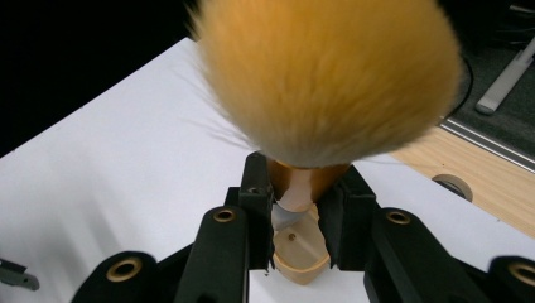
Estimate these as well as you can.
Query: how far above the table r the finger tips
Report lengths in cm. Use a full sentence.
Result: The tool tip's height over the table is 22.8 cm.
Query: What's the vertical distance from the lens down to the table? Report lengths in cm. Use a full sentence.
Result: The camera is 32.6 cm above the table.
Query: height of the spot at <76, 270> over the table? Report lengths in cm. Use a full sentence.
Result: The spot at <76, 270> is 0.0 cm above the table.
